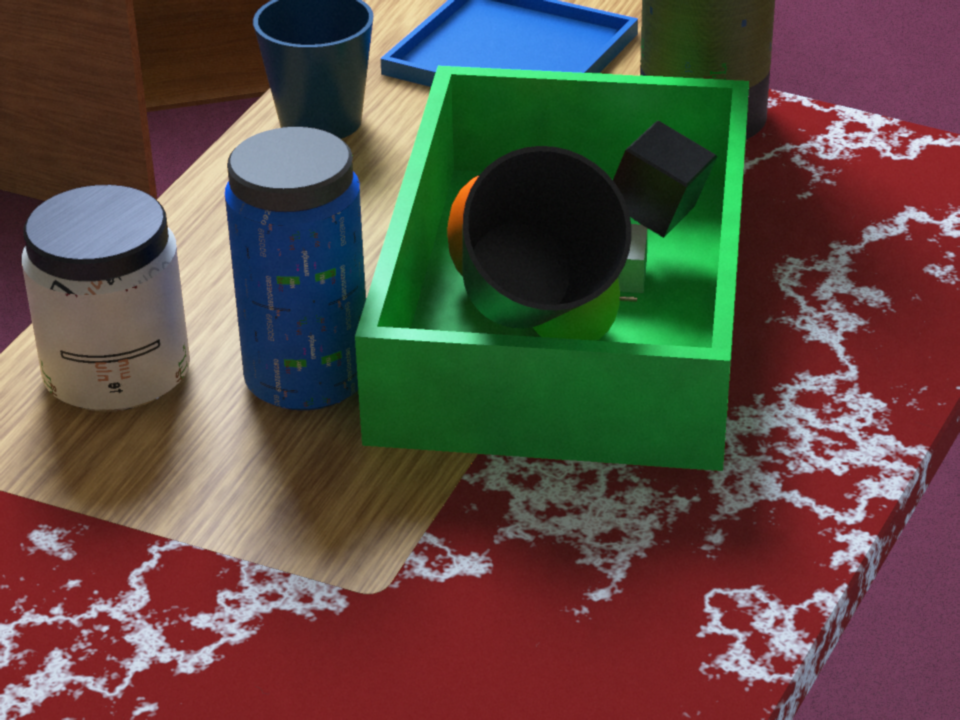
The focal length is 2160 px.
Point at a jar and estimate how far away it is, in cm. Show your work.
Location: (105, 298)
Endpoints: (90, 186), (118, 410)
Size in the image = √((118 − 90)² + (410 − 186)²) = 226 px
Physical size ≈ 12.8 cm
Distance = focal length × physical size / size in the image = 2160 × 12.8 / 226 = 122.3 cm
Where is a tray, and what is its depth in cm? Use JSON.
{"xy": [510, 38], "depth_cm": 157.2}
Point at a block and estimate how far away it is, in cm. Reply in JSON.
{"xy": [662, 177], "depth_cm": 127.8}
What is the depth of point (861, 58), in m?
2.971
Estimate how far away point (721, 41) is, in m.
1.403
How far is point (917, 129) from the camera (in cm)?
146.4
